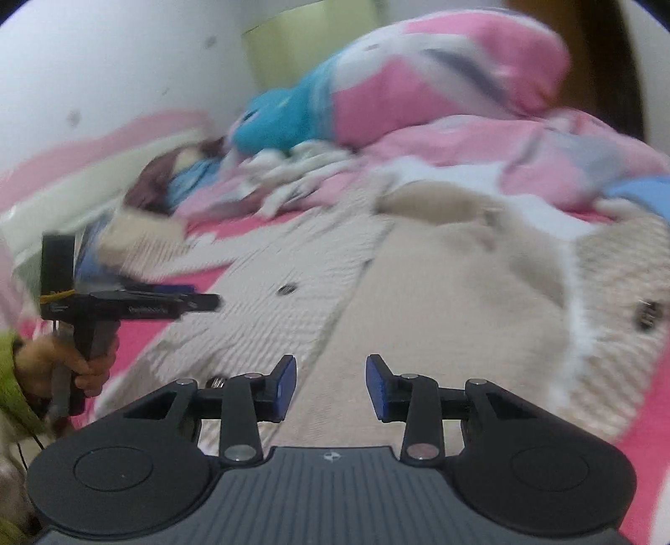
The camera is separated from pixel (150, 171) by 107 cm.
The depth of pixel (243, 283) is 46 cm.
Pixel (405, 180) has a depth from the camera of 51 cm.
